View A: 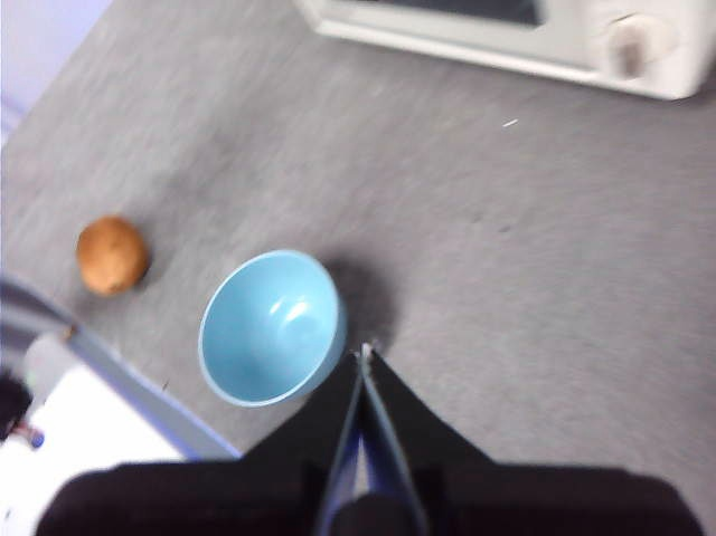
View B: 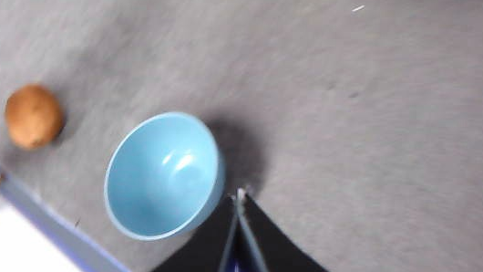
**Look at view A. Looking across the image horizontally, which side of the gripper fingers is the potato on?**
left

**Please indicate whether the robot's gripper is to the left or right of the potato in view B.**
right

